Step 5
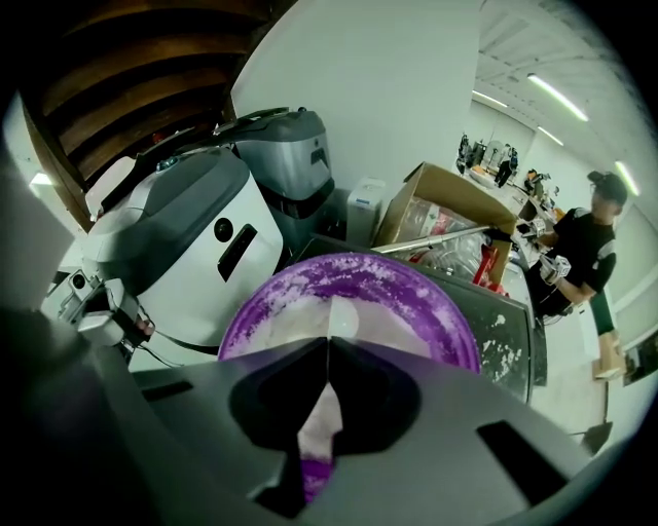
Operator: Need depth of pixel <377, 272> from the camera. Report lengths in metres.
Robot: approx. 0.125 metres
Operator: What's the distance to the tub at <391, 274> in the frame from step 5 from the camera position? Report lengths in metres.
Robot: approx. 0.120 metres
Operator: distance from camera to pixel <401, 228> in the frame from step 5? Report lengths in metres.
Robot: approx. 0.639 metres
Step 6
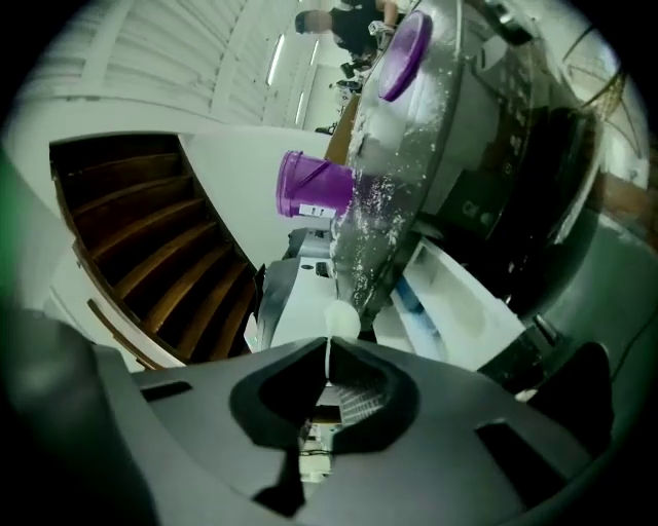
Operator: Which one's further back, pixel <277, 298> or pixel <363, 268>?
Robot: pixel <277, 298>
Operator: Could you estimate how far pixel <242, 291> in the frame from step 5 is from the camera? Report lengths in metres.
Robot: approx. 0.380 metres
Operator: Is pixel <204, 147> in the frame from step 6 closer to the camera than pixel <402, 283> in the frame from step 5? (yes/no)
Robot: no
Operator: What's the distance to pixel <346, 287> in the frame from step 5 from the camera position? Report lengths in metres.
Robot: approx. 0.152 metres
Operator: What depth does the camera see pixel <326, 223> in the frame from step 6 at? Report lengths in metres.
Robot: approx. 1.523 metres
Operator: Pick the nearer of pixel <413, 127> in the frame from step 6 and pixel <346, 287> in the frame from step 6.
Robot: pixel <413, 127> in the frame from step 6
